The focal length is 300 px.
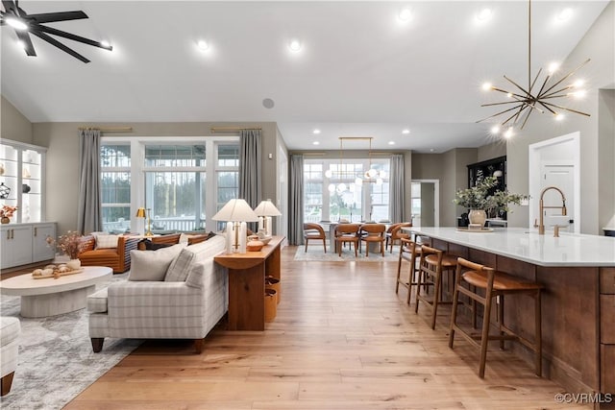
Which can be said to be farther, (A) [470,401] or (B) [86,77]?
(B) [86,77]

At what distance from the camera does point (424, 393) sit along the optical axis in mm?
1889

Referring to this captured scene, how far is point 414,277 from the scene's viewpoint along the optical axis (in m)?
4.30

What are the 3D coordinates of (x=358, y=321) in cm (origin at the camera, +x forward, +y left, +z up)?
(306, -52, -118)

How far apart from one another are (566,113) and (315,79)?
13.3ft

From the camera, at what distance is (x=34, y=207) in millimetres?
6141

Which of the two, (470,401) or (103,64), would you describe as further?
(103,64)

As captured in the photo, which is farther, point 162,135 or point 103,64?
point 162,135

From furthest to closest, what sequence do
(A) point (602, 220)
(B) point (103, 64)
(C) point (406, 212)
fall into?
(C) point (406, 212) → (B) point (103, 64) → (A) point (602, 220)

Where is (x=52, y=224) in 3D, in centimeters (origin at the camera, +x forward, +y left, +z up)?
(609, 516, -39)

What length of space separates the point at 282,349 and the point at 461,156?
8.42 meters

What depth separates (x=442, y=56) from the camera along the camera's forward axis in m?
4.75

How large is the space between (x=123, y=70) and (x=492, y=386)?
21.2ft

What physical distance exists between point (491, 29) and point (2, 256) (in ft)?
28.1

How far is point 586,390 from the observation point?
177 cm

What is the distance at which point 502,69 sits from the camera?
4941 mm

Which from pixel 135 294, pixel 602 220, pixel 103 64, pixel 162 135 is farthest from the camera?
pixel 162 135

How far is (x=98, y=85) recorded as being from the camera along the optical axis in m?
5.50

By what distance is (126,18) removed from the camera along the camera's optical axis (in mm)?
4359

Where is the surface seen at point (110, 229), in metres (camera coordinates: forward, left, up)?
(6.46, 4.24, -0.52)

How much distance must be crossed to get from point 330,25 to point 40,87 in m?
5.44

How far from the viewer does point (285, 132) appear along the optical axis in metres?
7.06

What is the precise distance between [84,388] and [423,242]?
4531mm
